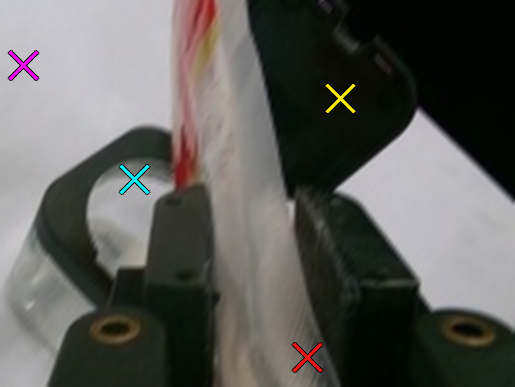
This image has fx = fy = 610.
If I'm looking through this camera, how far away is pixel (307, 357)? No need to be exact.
83 mm
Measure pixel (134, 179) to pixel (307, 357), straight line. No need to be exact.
169 mm
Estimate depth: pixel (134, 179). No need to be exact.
240 mm
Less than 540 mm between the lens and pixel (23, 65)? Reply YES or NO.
YES
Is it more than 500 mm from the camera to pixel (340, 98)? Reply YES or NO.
NO
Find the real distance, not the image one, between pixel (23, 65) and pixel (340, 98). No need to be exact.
197 mm
